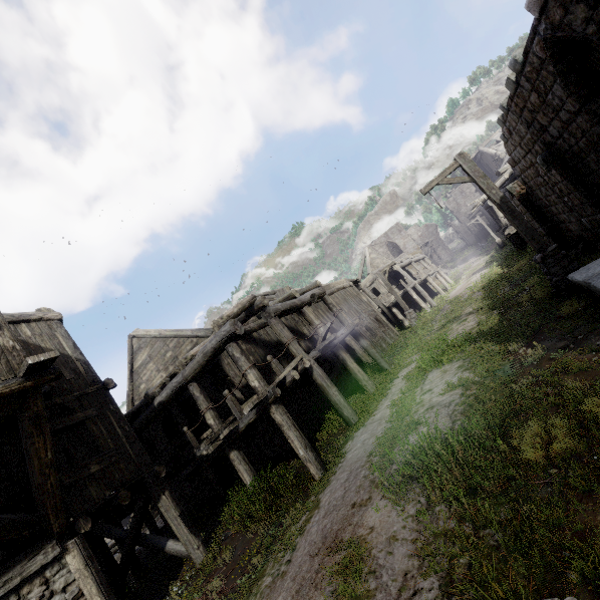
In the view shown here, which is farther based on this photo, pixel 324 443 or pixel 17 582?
pixel 324 443

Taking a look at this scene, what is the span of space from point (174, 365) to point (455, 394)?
1183 centimetres

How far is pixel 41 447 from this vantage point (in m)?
6.26

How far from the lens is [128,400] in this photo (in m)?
16.5

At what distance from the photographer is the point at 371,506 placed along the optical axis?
5.28m

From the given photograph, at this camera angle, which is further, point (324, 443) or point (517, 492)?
point (324, 443)

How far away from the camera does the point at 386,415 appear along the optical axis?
27.9ft

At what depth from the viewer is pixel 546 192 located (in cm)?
1176

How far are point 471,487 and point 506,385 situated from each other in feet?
8.59

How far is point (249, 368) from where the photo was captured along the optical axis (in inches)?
364

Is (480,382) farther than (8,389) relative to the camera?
Yes

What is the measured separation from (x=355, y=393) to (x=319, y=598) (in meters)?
10.2

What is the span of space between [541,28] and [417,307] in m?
27.1

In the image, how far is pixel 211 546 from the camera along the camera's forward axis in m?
8.96

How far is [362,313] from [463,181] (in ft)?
45.3

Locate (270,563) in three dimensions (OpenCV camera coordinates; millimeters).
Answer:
(-541, 4843, 5971)

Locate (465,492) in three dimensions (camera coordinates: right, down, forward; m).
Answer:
(2.08, 2.42, 4.07)

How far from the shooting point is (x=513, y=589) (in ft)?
9.16

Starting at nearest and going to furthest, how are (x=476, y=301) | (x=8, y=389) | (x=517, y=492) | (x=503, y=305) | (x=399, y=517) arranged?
(x=517, y=492)
(x=399, y=517)
(x=8, y=389)
(x=503, y=305)
(x=476, y=301)

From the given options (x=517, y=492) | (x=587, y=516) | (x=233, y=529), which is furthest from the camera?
(x=233, y=529)

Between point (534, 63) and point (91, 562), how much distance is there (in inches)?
563

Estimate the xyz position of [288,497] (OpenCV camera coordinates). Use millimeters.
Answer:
(-289, 5020, 8246)

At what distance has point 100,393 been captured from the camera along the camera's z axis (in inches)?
358
